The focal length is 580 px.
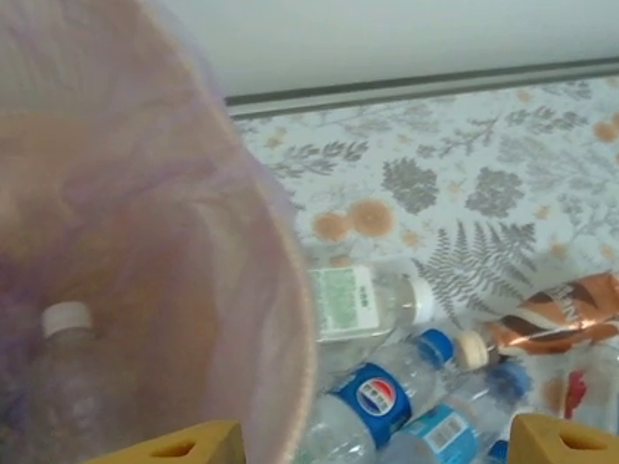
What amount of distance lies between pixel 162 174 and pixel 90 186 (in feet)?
0.23

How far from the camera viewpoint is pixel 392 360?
43.9 cm

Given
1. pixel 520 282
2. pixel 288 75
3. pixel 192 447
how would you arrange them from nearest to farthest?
pixel 192 447 < pixel 520 282 < pixel 288 75

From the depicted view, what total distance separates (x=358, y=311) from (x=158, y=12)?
292 mm

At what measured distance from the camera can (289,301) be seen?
18.0cm

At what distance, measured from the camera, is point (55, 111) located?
0.25 metres

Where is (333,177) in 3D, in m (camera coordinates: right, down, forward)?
(0.024, -0.052, 0.554)

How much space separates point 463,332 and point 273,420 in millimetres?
347

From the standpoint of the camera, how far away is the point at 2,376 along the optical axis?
406 millimetres

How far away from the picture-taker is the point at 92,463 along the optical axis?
78 millimetres

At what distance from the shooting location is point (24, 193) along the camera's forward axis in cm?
30.8

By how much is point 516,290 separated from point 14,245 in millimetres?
411

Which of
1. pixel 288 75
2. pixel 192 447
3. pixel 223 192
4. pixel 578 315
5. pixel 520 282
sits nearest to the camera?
pixel 192 447

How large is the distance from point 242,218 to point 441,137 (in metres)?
0.44

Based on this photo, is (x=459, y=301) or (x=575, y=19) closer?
(x=459, y=301)

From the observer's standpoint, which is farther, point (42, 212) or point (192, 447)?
point (42, 212)

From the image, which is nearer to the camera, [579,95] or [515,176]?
[515,176]

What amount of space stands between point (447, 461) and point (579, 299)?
19.1cm

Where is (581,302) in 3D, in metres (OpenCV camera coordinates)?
(0.230, 0.060, 0.471)

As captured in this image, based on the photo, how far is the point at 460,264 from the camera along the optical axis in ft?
1.76

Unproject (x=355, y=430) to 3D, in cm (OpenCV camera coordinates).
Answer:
(3.2, 13.7, 39.8)

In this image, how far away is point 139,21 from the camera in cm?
21.4

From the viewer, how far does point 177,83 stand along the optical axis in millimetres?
204
